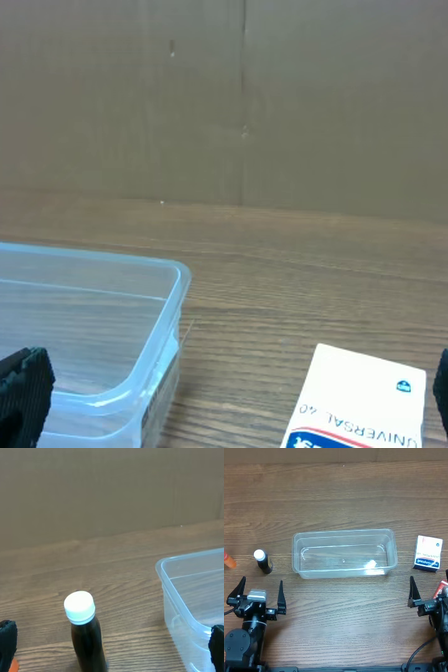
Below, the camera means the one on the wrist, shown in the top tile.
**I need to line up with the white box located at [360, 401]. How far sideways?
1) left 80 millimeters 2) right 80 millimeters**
2

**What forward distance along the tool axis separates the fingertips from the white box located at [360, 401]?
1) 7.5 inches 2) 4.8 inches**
2

